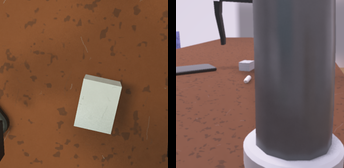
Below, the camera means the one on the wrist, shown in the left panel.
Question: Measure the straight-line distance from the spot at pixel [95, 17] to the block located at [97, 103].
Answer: 67 millimeters

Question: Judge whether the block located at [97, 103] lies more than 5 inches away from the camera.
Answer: yes

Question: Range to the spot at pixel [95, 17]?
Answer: 196 millimeters

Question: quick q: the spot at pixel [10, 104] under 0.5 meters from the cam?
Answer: yes

